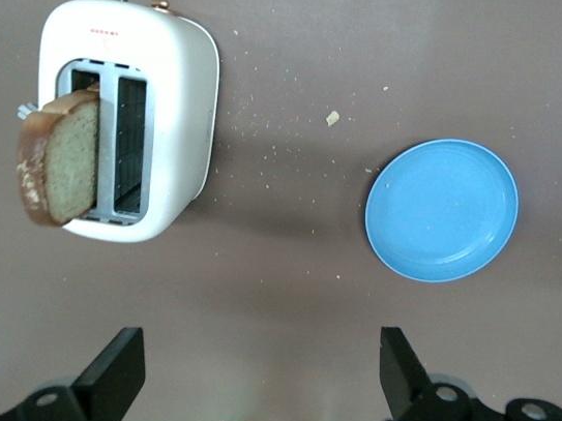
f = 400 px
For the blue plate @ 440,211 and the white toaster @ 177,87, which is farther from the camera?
The blue plate

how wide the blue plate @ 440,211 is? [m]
Approx. 0.197 meters

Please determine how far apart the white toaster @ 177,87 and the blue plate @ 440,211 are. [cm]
Approx. 37.4 centimeters

